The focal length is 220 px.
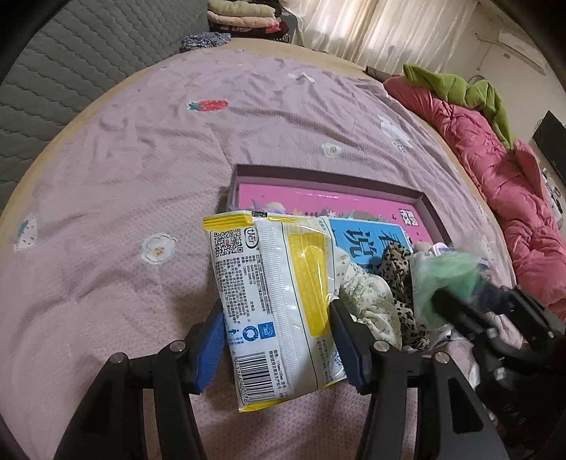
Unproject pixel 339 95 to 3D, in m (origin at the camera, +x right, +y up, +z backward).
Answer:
(0.161, 0.419, -0.476)

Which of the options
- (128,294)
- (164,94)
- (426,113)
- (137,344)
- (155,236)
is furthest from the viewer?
(426,113)

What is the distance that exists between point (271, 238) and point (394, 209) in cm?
25.7

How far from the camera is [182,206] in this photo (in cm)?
21.6

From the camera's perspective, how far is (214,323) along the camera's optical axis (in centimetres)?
9.3

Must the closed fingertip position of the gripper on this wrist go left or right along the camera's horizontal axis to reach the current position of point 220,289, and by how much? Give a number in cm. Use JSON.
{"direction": "left", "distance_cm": 3.1}

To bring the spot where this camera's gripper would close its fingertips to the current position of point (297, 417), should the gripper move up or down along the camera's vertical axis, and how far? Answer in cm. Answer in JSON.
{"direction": "down", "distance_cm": 10.5}

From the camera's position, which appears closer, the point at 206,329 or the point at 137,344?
the point at 206,329

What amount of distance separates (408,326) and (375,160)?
0.291m

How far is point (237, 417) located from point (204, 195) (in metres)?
0.224

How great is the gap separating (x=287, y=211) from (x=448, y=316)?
19.6 centimetres

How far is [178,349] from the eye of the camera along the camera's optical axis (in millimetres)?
72

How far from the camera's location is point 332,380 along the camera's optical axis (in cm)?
10.2

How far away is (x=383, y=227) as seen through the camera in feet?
0.882

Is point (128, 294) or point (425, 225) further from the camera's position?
point (425, 225)

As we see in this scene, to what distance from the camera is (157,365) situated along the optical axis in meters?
0.061

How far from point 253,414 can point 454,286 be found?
170 millimetres

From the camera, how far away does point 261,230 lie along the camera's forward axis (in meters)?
0.117

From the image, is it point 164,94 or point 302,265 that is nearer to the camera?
point 302,265

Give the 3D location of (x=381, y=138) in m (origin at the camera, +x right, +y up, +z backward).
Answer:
(0.220, 0.236, -0.393)

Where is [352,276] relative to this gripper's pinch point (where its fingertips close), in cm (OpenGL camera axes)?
(5.7, 1.2, -3.5)

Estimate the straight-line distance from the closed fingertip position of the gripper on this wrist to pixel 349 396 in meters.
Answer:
0.118

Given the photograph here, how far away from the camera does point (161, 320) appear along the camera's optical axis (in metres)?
0.159

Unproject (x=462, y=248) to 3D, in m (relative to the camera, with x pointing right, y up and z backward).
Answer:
(0.327, -0.002, -0.290)

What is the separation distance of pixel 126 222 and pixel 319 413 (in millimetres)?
262

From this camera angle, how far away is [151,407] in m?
0.113

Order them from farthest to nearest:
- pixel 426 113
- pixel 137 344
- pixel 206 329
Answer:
1. pixel 426 113
2. pixel 137 344
3. pixel 206 329
